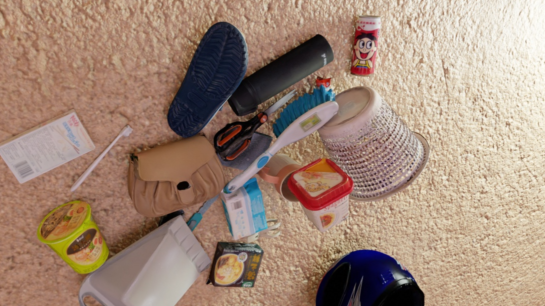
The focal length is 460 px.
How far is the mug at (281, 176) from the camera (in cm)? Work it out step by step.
Opposite edges: (261, 169), (298, 201)
Actual span across the view ≈ 11.2 cm
Apparent span = √((298 - 261)² + (201 - 169)²) = 49 px
Distance from the camera = focal length × actual span / apparent span = 460 × 11.2 / 49 = 105.1 cm
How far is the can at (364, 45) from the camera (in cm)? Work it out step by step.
Opposite edges: (369, 15), (361, 75)
Actual span across the view ≈ 13.9 cm
Apparent span = √((369 - 361)² + (75 - 15)²) = 61 px
Distance from the camera = focal length × actual span / apparent span = 460 × 13.9 / 61 = 104.8 cm
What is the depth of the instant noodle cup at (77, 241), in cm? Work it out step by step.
Opposite edges: (51, 210), (104, 262)
Actual span across the view ≈ 15.2 cm
Apparent span = √((104 - 51)² + (262 - 210)²) = 74 px
Distance from the camera = focal length × actual span / apparent span = 460 × 15.2 / 74 = 94.5 cm
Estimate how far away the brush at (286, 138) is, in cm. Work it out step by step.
Opposite edges: (222, 190), (337, 103)
Actual span across the view ≈ 31.6 cm
Apparent span = √((337 - 222)² + (190 - 103)²) = 144 px
Distance from the camera = focal length × actual span / apparent span = 460 × 31.6 / 144 = 100.9 cm
